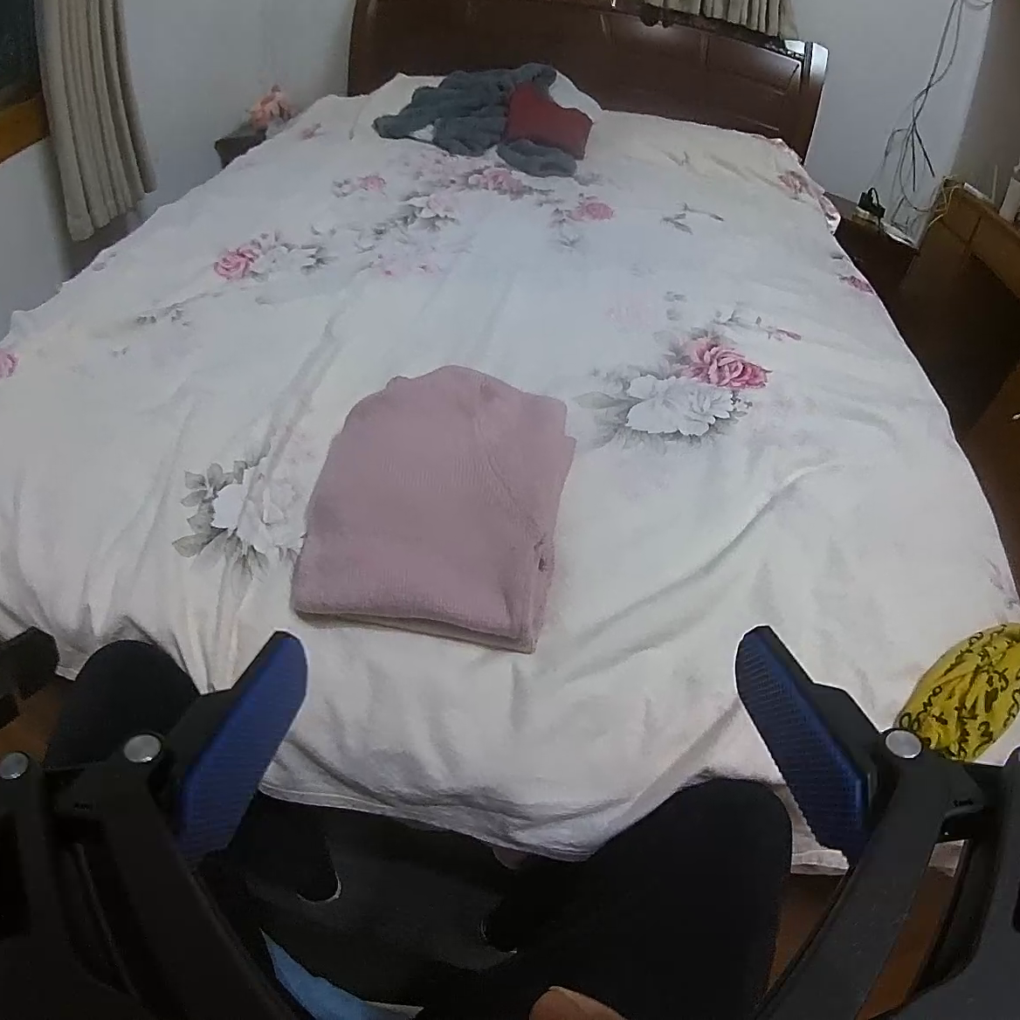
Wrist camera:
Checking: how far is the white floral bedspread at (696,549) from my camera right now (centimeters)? 49.3 centimeters.
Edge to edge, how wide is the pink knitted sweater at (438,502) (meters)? 0.225 meters.
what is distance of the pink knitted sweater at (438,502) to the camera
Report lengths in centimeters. 46.0 centimeters.
